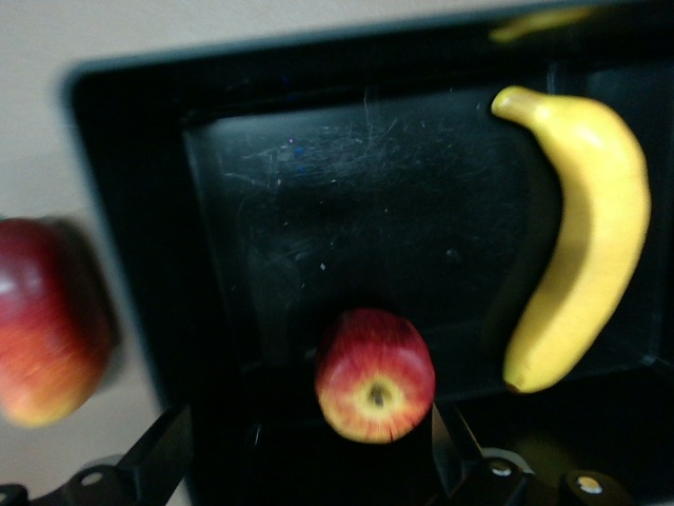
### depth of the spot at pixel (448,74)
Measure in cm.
Somewhere near 22.7 centimeters.

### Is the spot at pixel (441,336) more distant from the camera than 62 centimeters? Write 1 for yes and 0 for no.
0

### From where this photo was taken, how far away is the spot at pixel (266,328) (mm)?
The depth is 268 millimeters.

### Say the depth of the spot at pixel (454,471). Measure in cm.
That's 12.1 centimeters.

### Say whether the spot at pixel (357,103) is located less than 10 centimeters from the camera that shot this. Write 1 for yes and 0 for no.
0

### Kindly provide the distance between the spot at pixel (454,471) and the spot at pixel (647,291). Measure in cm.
I get 25.1 centimeters.

